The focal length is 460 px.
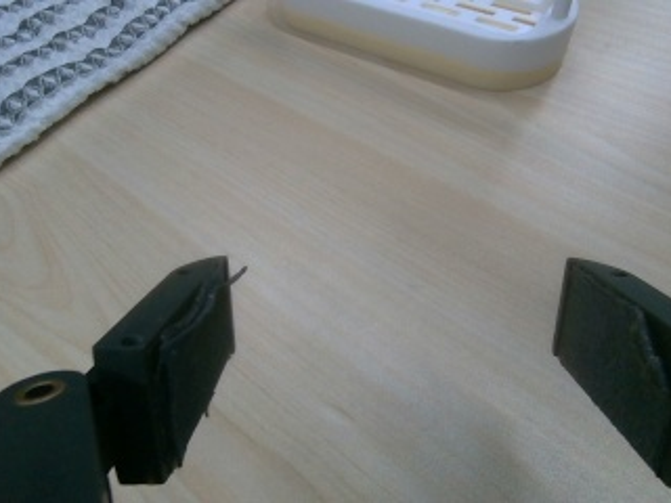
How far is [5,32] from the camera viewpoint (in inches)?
10.68

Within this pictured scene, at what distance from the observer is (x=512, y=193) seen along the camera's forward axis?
0.17 meters

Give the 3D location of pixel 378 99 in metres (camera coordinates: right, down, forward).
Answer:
(0.021, -0.072, 0.215)

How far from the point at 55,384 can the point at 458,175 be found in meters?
0.16

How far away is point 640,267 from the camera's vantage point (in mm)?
150

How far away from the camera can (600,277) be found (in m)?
0.08

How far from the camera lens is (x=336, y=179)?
188 mm

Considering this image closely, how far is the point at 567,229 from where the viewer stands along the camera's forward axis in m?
0.16

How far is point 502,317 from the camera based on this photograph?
0.14 m

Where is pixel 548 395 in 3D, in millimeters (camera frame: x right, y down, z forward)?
(62, 42, 130)

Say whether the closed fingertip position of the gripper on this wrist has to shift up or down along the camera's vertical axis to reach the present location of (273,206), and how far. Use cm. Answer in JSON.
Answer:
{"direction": "up", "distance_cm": 2.7}

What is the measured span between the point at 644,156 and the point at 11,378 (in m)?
0.25

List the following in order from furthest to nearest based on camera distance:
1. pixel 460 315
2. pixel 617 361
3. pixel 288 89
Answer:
pixel 288 89, pixel 460 315, pixel 617 361

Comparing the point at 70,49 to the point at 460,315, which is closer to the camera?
the point at 460,315

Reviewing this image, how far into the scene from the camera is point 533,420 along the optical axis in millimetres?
127

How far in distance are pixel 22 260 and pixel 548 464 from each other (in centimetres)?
19.7

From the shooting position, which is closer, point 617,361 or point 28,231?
point 617,361

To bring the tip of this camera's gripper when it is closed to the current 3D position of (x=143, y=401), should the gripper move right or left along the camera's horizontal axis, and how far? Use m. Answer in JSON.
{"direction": "left", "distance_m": 0.040}

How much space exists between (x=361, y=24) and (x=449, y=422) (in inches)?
7.52

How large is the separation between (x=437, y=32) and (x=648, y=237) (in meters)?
0.12

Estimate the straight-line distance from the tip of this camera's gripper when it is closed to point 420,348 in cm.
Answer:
4.0

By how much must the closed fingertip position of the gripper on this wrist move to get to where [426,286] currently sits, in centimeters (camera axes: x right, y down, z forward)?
(1.9, 0.3, 4.3)

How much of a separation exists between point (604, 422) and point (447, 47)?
0.17m

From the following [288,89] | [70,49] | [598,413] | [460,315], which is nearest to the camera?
[598,413]

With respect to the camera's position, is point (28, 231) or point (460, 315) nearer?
point (460, 315)

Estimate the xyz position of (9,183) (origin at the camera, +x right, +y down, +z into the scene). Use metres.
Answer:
(-0.145, -0.030, 0.206)

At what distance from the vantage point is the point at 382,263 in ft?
0.53
